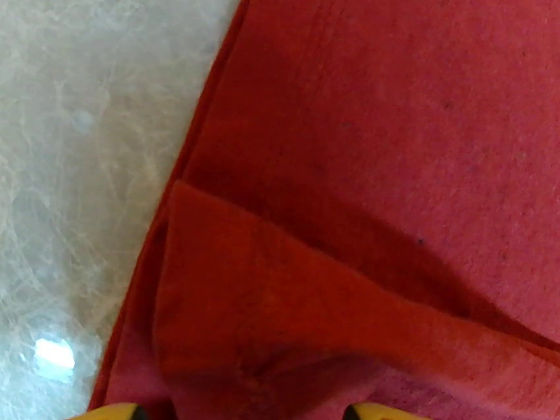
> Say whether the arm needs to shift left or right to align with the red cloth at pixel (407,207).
right
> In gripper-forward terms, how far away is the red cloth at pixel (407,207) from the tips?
43 millimetres
